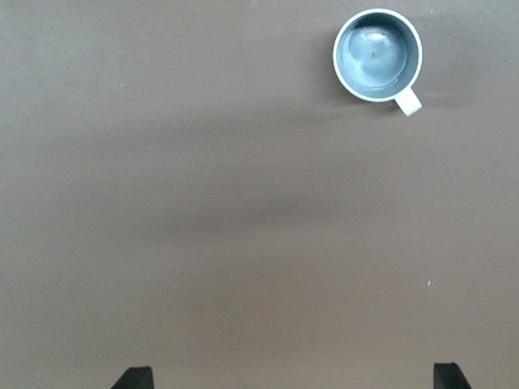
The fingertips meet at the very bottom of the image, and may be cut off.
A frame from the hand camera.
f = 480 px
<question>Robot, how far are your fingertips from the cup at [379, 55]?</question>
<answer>Estimated at 42.5 centimeters.</answer>
